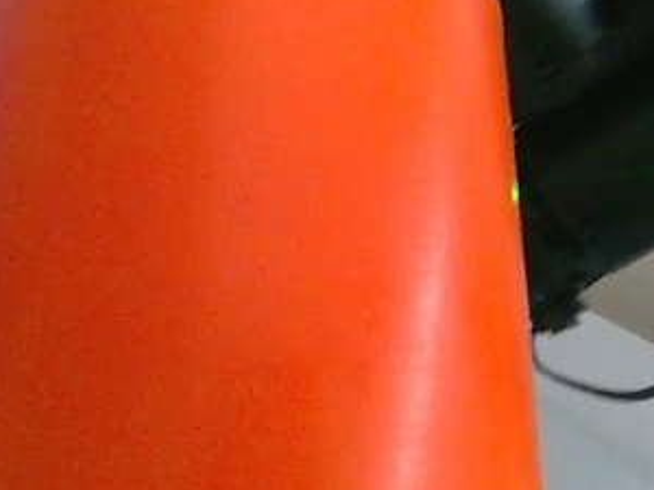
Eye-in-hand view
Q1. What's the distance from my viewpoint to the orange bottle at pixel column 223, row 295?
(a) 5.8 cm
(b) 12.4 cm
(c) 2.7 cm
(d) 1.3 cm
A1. a

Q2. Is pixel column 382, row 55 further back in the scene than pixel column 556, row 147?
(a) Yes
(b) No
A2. b

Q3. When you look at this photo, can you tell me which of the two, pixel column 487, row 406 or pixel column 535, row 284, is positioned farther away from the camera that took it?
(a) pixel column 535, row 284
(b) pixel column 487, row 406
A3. a

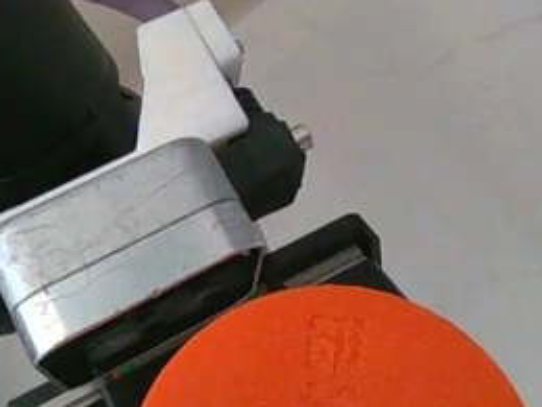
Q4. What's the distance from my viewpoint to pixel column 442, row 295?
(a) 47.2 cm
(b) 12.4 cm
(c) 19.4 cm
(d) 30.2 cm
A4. a

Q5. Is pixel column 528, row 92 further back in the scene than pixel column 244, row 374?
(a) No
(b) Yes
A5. b

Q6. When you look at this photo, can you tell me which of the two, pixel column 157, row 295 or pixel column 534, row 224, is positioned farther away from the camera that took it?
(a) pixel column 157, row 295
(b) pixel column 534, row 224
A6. b

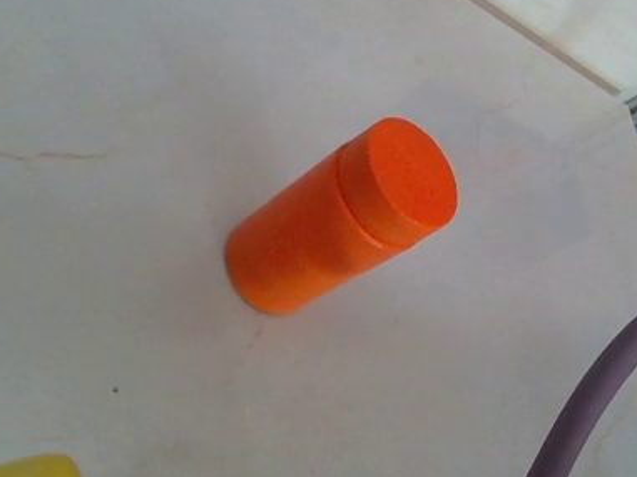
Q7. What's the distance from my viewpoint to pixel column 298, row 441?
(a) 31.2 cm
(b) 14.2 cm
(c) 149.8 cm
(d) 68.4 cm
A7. a

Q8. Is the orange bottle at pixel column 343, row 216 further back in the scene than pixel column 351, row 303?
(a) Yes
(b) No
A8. b

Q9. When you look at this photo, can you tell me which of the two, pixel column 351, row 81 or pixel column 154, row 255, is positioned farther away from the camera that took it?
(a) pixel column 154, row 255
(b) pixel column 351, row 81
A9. b

